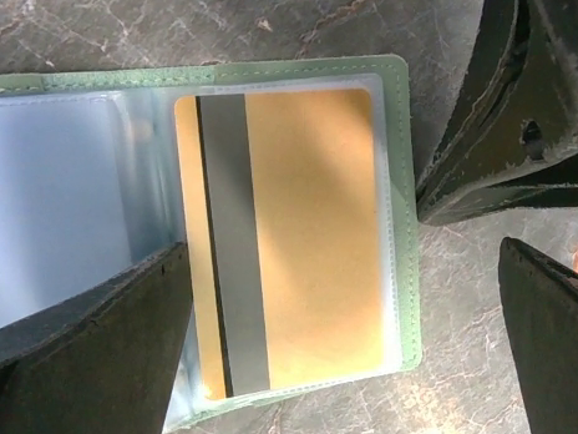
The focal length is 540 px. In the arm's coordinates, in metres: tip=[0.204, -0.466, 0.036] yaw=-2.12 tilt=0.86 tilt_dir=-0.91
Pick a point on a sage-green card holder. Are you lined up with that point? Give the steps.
Sage-green card holder: at (8, 183)
Where the gripper would land if lowered straight down: (329, 245)
Offset right in the image ~ -0.083 m
Offset up in the image ~ 0.021 m
Image right, in the arm's axes = (cos(yaw), sin(yaw)) = (cos(-2.12), sin(-2.12)) = (-0.522, -0.853)
Image up, in the arm's axes = (-sin(yaw), cos(yaw)) = (0.853, -0.522)
Move = offset right * image right + offset up * image up = -0.083 * (-0.522, -0.853) + 0.021 * (0.853, -0.522) = (0.061, 0.060) m
New position = tip + move = (0.204, -0.466) + (0.061, 0.060) = (0.265, -0.406) m
Distance to move = sqrt(0.061**2 + 0.060**2) = 0.086 m
Lined up (within 0.02 m)? 0.086 >= 0.02, so no
